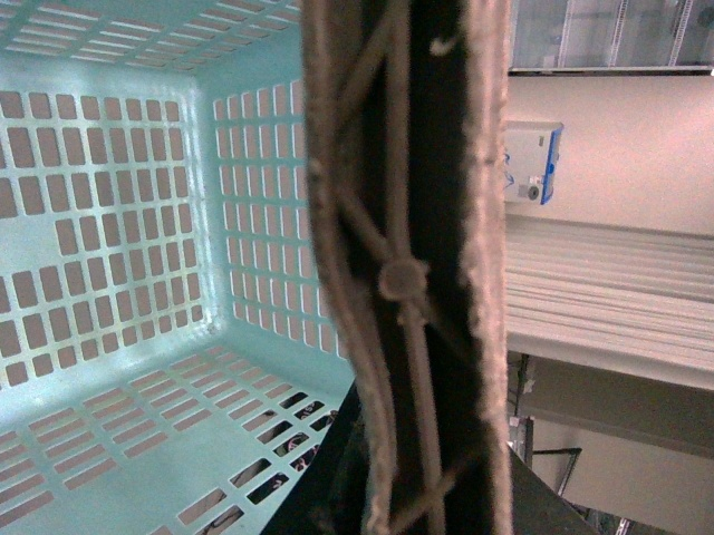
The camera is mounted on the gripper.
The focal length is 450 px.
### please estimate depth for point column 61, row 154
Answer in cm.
26.2 cm.

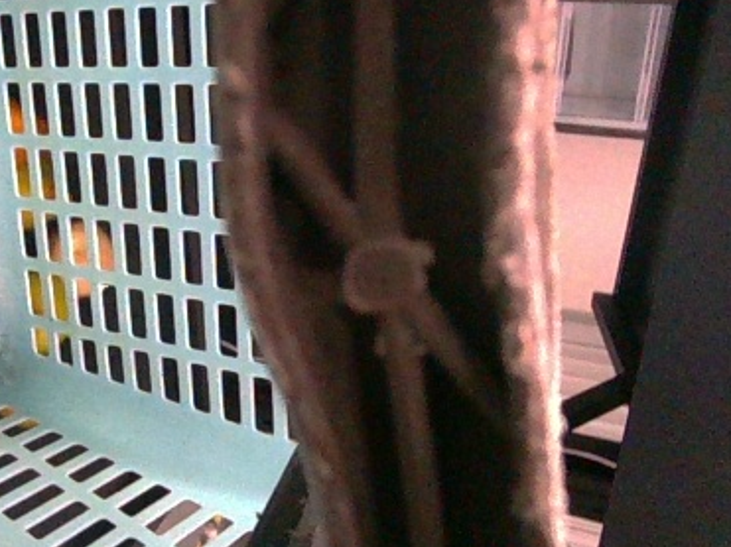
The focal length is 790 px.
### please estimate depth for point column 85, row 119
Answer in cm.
30.1 cm.

